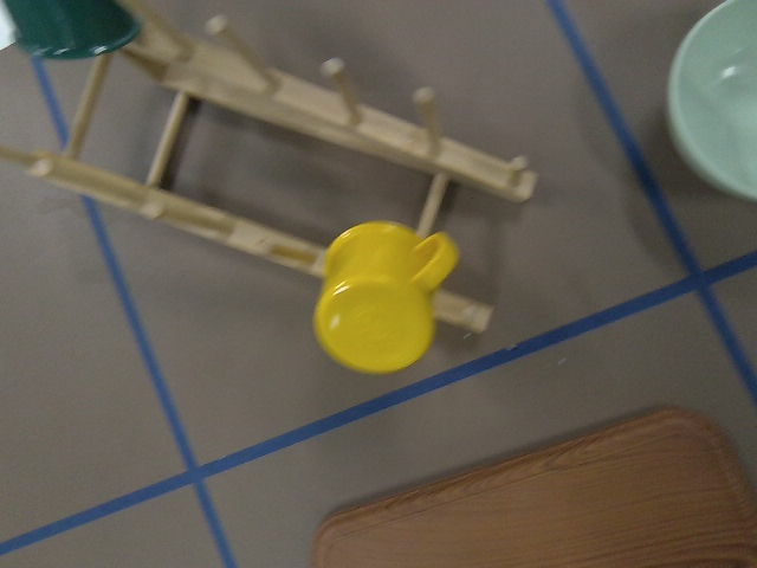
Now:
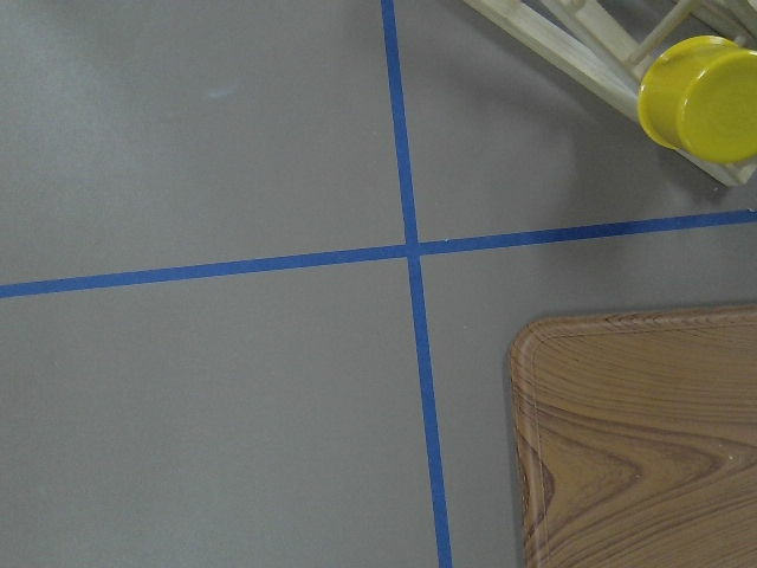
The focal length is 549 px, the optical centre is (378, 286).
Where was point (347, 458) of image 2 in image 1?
out of view
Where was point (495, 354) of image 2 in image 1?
[297, 560]
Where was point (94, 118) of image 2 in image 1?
out of view
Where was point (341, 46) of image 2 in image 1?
[81, 294]
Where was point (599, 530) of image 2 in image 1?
out of view
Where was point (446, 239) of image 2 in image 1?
[223, 456]
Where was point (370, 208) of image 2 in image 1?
[147, 445]
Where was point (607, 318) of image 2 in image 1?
[388, 505]
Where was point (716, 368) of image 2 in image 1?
[509, 532]
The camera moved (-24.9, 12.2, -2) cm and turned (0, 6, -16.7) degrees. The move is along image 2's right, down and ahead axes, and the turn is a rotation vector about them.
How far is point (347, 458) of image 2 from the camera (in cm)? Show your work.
Same point in image 1: out of view, so can't triangulate
Estimated depth ≈ 41.9 cm
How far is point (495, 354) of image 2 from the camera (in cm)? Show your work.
Same point in image 1: (297, 560)
Lens distortion: small
Corrected for the turn = (297, 560) rotated by (0, -6, 16.7) degrees = (160, 524)
Parallax in x = 160 - 495 = -335 px
Pixels from centre = 160 - 378 = -218 px
Depth = (focal length × move right - pixels from centre × move ahead) / parallax = (549 × (-24.9) - (-218) × (-2)) / (-335) = (-13670.1 - 436) / (-335) = -14106.1 / (-335) = 42.1 cm
